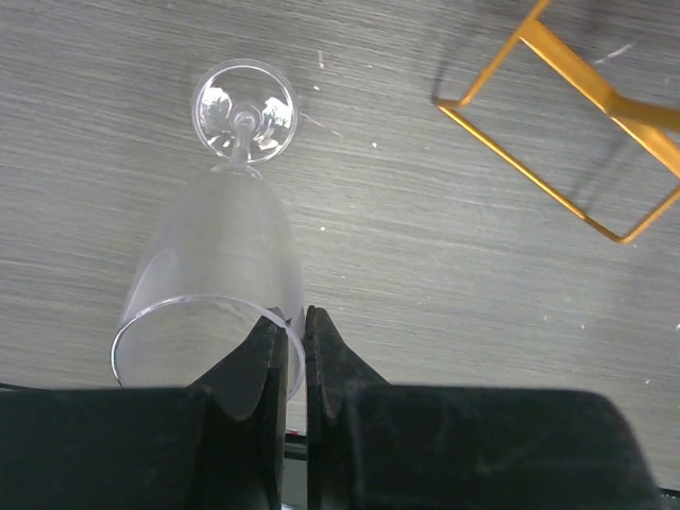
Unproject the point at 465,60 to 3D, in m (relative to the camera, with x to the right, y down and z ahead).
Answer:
(0.081, -0.126, 0.303)

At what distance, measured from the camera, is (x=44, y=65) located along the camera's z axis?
287 mm

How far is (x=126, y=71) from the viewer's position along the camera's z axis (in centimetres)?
29.2

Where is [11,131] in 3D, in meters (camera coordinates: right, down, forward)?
(-0.233, -0.088, 0.305)

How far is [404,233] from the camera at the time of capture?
1.168 ft

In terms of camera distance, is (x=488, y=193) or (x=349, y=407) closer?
(x=349, y=407)

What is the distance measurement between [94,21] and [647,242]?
42.6 centimetres

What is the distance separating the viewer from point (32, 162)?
0.315 metres

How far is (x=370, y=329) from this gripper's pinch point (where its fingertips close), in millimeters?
255

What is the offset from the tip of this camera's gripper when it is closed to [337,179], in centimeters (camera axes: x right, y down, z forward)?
(1.3, -7.4, 18.6)

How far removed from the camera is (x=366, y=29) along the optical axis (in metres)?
0.291

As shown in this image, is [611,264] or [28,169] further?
[611,264]

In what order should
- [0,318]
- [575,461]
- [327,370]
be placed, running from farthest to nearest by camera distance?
1. [0,318]
2. [327,370]
3. [575,461]

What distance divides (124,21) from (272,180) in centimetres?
13.8

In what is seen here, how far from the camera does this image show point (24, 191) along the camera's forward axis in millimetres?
325

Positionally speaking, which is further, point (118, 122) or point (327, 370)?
point (118, 122)

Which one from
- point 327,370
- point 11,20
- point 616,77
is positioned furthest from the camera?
point 616,77

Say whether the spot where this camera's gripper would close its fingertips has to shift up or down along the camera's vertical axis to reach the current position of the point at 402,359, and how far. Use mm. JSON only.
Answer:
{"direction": "down", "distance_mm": 74}

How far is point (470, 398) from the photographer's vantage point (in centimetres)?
3.5

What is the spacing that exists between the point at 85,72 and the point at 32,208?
0.380 ft

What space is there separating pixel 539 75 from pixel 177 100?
0.786 feet

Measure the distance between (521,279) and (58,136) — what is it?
36.6 cm

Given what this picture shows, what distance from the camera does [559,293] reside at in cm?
38.8

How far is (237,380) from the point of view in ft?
0.271

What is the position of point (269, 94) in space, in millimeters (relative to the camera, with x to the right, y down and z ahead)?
(-46, -103, 292)

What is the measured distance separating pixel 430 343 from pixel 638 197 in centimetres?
19.1

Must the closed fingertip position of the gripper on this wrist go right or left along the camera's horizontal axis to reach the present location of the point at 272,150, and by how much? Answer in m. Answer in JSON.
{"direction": "left", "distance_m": 0.030}
